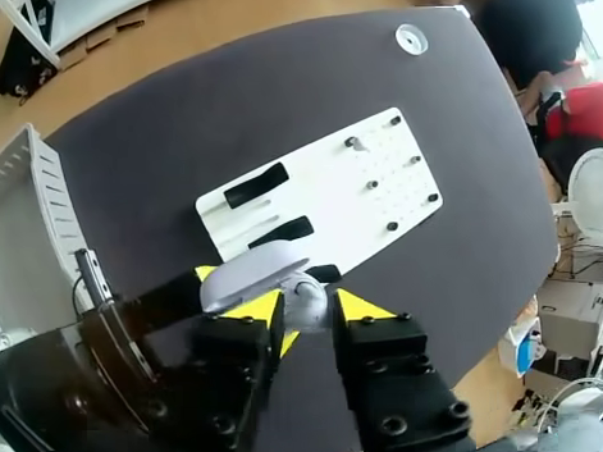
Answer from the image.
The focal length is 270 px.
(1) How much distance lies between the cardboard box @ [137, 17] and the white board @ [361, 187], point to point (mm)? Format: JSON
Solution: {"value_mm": 1430}
